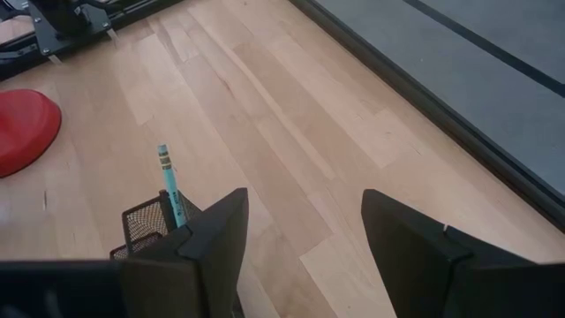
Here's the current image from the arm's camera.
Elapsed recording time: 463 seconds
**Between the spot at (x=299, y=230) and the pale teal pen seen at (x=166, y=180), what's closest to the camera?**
The pale teal pen seen at (x=166, y=180).

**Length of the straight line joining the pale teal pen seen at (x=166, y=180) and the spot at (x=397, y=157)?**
11 inches.

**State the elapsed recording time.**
463 seconds

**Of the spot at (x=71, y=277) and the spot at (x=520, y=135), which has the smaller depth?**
The spot at (x=71, y=277).

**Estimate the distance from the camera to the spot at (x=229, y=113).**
17 inches.

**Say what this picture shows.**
A gripper's two dark fingers are seen over a light wooden surface, with a black mesh holder containing a teal pencil-like stick and a red rounded object at the left edge.

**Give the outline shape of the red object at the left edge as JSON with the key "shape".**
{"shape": "round"}

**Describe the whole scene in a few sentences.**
The view looks down on a light wood surface with a plank pattern, with two dark gripper fingers at the bottom. Near the left finger is a black mesh container holding a teal stick, and a red rounded object sits at the left edge. A black edge runs diagonally on the right with a grey area beyond it, and some black equipment is at the top left.

